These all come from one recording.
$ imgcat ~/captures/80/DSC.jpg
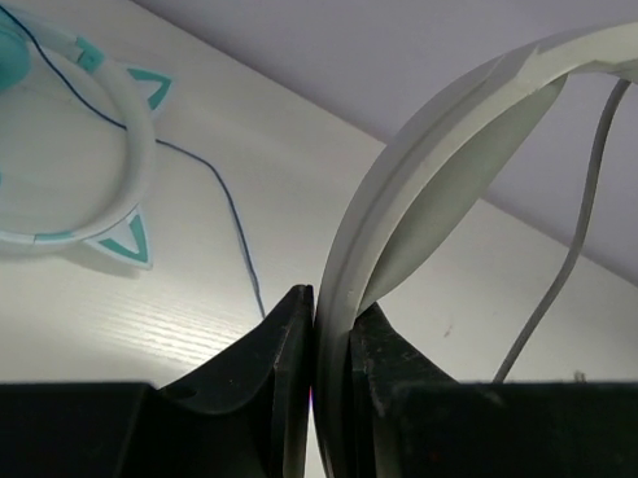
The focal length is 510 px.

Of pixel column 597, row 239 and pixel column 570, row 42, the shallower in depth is pixel column 570, row 42.
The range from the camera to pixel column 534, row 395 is 3.2 cm.
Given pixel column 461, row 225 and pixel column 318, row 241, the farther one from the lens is pixel column 461, row 225.
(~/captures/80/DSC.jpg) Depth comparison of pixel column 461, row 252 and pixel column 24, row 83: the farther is pixel column 461, row 252.
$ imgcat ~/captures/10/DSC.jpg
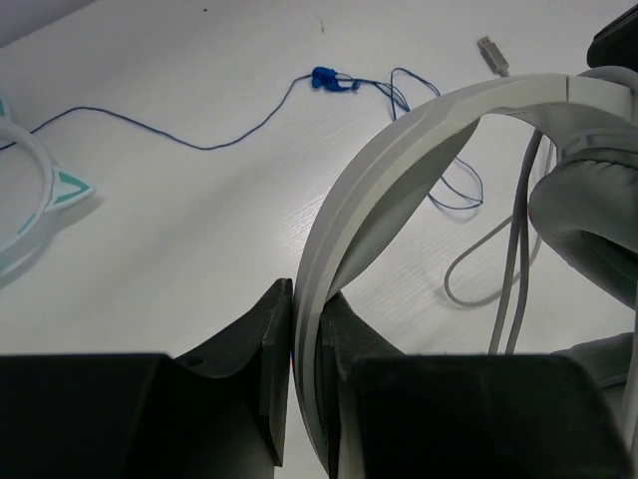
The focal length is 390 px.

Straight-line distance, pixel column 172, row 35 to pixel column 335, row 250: 47.4 cm.
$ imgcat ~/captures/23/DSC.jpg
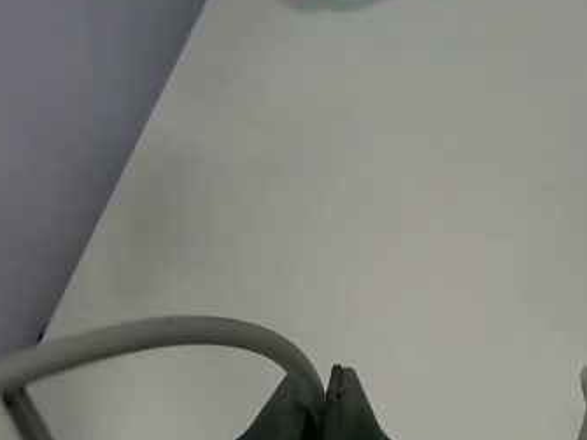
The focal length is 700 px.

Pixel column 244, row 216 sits 52.8 cm from the camera.
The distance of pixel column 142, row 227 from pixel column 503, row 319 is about 38.9 cm.
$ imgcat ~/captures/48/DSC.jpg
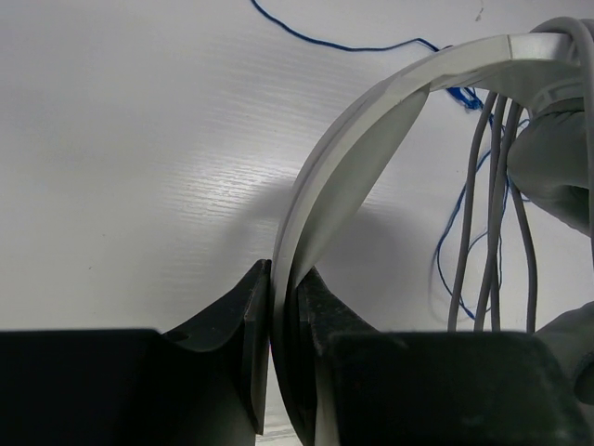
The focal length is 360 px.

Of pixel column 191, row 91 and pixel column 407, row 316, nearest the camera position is pixel column 191, row 91.
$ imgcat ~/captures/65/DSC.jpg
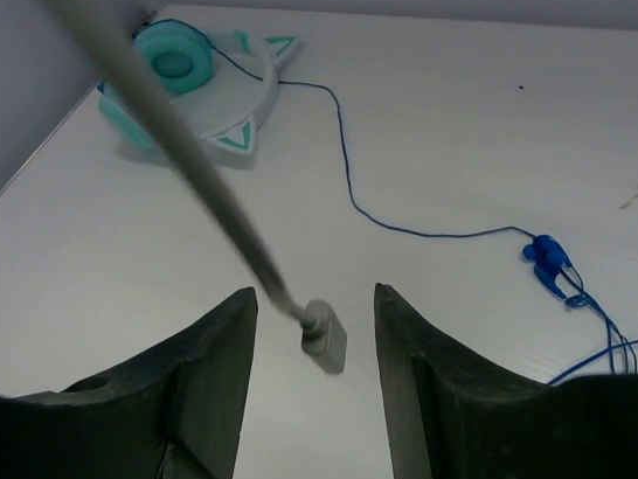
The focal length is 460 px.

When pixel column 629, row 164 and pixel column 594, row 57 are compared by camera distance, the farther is pixel column 594, row 57.
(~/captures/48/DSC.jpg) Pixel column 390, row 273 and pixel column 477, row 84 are 15.7 cm apart.
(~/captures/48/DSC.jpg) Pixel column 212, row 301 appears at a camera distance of 20.7 cm.
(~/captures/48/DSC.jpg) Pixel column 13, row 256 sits 17.5 cm from the camera.
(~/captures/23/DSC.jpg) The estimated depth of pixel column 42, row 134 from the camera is 72.2 cm.
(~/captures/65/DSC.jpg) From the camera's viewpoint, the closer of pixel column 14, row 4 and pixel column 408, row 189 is pixel column 408, row 189.
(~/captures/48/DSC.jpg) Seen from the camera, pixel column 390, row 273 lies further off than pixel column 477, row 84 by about 13.6 cm.
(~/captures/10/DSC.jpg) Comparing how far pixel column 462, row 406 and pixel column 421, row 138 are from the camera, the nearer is pixel column 462, row 406.
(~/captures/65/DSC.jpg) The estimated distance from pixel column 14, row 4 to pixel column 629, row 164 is 72.0 cm.
